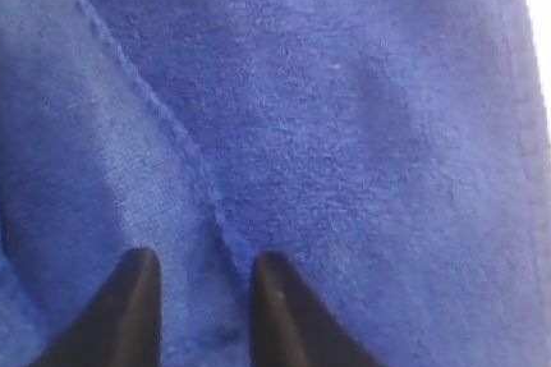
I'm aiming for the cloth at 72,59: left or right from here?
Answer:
left
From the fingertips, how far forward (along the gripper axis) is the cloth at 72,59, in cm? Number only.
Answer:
3.8
